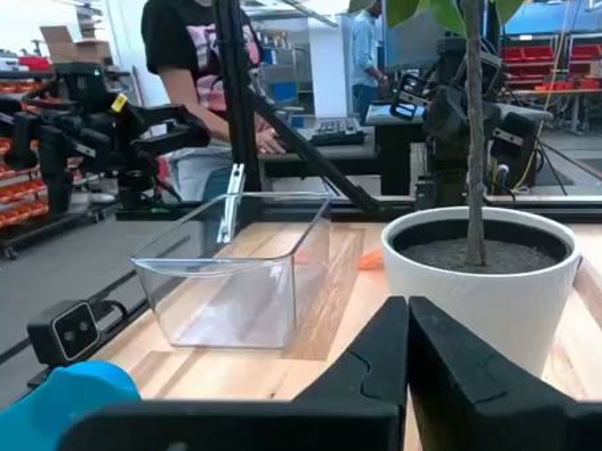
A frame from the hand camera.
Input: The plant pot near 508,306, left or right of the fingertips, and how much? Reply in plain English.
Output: The horizontal offset in the image from the tool tip to the plant pot near 508,306 is 70 mm to the right.
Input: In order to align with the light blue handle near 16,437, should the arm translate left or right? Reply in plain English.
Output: The light blue handle near 16,437 is positioned to the gripper's left.
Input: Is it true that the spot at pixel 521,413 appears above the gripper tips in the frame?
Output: No.
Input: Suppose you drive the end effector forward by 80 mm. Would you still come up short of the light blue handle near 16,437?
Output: Yes
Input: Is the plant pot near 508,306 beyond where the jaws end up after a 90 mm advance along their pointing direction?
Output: Yes
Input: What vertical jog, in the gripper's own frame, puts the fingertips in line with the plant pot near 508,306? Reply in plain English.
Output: In the gripper's frame, the vertical correction needed to align with the plant pot near 508,306 is 66 mm down.
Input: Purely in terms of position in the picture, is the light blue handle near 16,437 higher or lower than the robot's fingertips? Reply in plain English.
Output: The light blue handle near 16,437 is lower in the picture.
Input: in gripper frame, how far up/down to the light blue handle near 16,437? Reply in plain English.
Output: The gripper's vertical error to the light blue handle near 16,437, expressed in its own frame, is 175 mm down.
